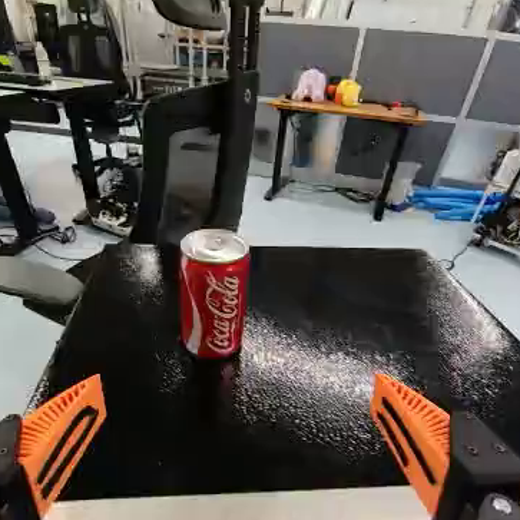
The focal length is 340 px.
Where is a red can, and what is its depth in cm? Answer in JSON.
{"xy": [215, 254], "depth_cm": 28.0}
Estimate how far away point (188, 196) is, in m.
0.624
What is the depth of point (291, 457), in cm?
26.4
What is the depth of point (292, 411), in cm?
29.6
